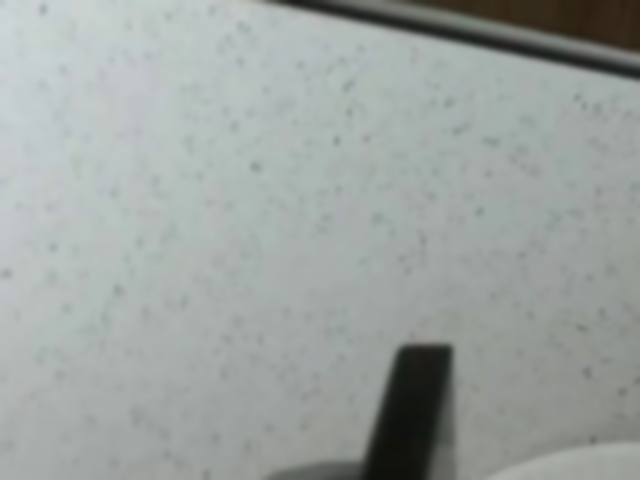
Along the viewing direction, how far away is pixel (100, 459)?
About 0.486 meters.
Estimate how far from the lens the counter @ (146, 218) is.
About 0.471 meters.
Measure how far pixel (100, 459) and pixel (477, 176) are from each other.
About 0.182 meters.
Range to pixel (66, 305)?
About 0.480 meters.
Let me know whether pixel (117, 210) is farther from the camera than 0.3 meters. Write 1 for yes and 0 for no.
1
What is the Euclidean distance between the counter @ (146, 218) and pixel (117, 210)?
About 0.011 meters.
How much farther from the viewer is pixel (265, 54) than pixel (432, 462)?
About 0.325 meters.
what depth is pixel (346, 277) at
About 0.465 meters.
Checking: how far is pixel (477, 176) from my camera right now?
About 0.454 meters.
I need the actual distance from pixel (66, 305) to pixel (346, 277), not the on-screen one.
About 0.106 meters.
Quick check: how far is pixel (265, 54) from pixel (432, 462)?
About 0.340 meters.
